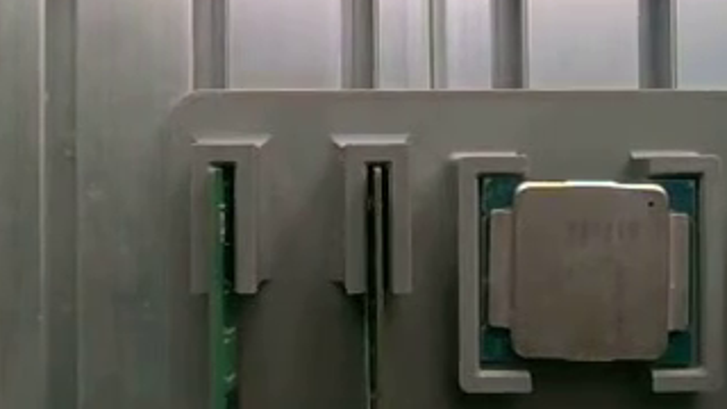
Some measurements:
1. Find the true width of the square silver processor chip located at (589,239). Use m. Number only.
0.038
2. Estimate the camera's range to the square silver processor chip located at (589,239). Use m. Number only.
0.216
